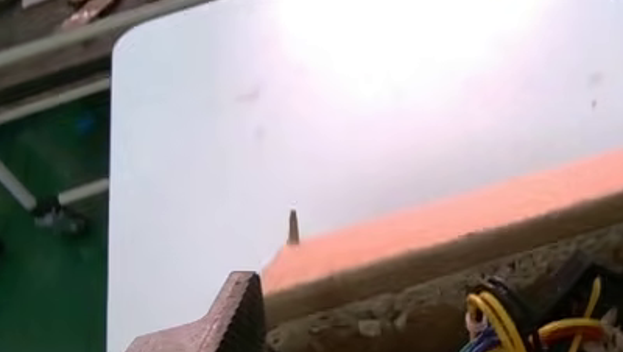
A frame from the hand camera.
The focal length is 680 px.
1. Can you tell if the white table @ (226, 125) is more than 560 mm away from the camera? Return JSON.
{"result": true}
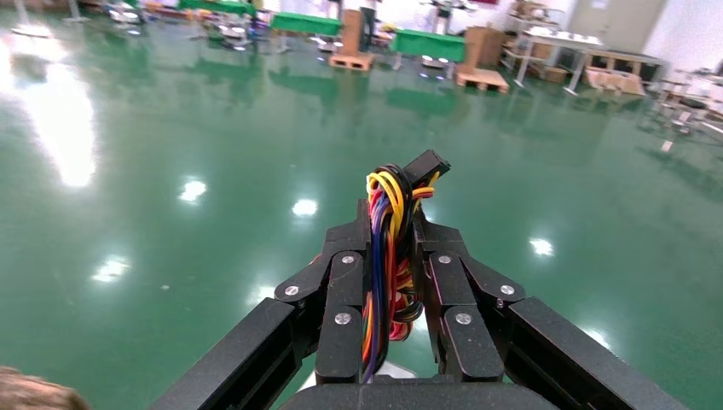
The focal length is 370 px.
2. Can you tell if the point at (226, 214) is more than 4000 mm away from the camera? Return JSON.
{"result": false}
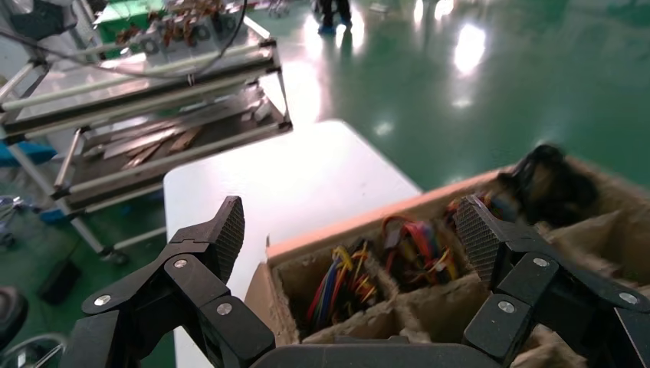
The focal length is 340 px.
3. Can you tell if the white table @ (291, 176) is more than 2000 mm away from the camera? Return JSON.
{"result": false}
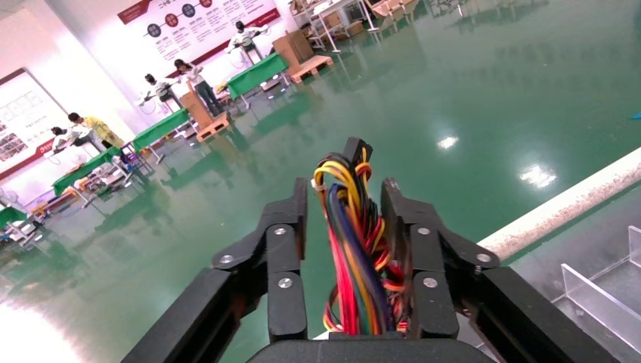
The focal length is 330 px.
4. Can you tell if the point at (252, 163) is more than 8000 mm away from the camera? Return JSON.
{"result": false}
